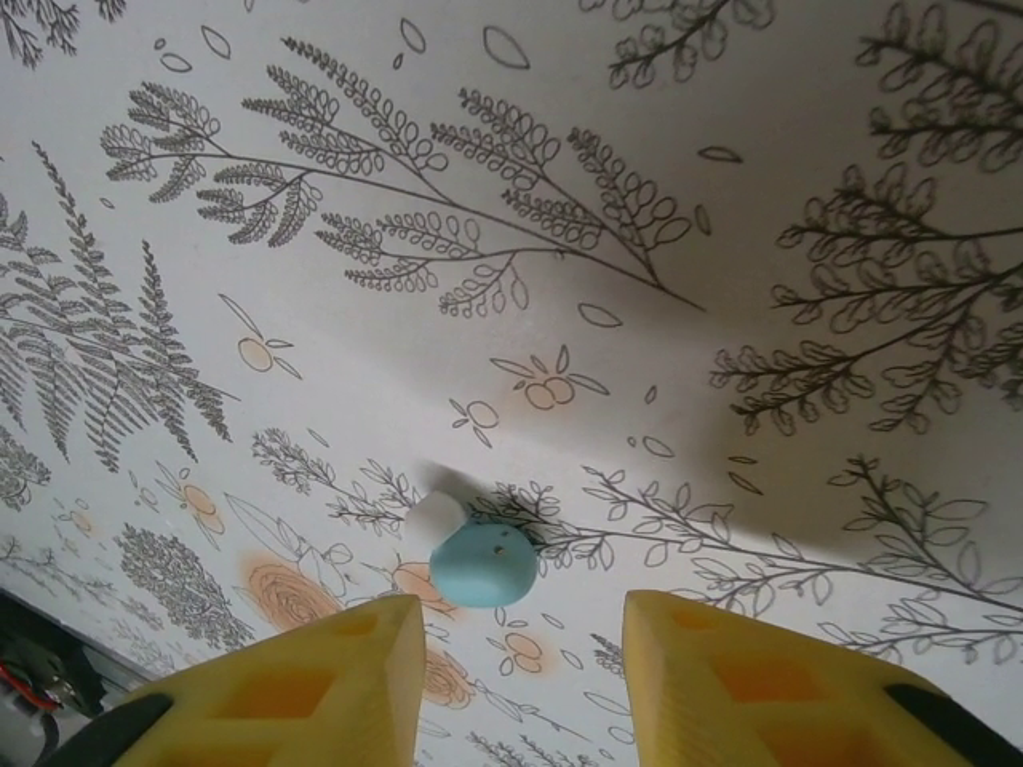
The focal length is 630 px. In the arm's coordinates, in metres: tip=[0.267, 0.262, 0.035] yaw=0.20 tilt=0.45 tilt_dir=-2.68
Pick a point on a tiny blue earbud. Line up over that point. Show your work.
Tiny blue earbud: pixel (483, 563)
Spot straight below the gripper: (581, 512)
Gap right in the picture ≈ -0.015 m
Gap up in the picture ≈ -0.009 m
Picture right, in the arm's axes = (cos(yaw), sin(yaw)) = (cos(0.20), sin(0.20)) = (0.980, 0.199)
Picture up, in the arm's axes = (-sin(yaw), cos(yaw)) = (-0.199, 0.980)
Move = gap right × picture right + gap up × picture up = -0.015 × (0.980, 0.199) + (-0.009) × (-0.199, 0.980) = (-0.013, -0.012) m
Goal = tip + move = (0.267, 0.262) + (-0.013, -0.012) = (0.254, 0.250) m
Distance to move = √((-0.013)² + (-0.012)²) = 0.018 m
Lined up before moving (within 0.02 m)? 0.018 < 0.02, so yes
